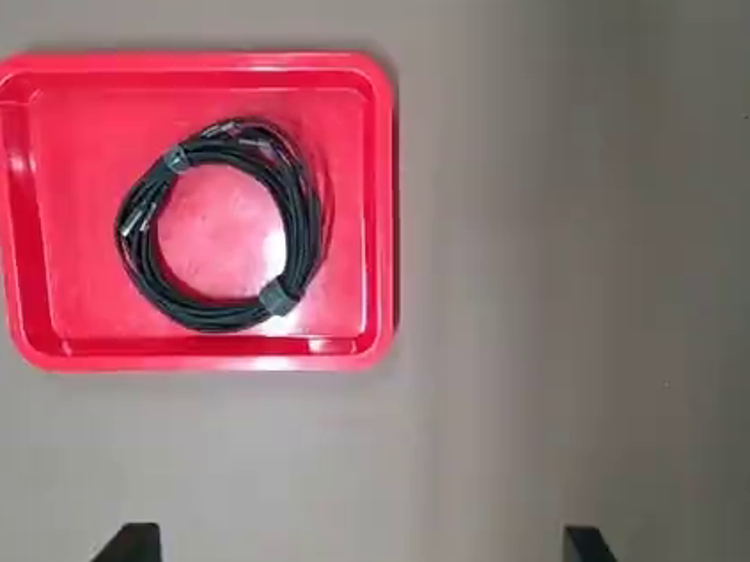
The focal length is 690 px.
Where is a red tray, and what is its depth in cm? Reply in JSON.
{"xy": [48, 330], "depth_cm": 60.9}
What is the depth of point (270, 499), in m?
0.65
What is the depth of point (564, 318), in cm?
62.3
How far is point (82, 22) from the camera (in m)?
0.57
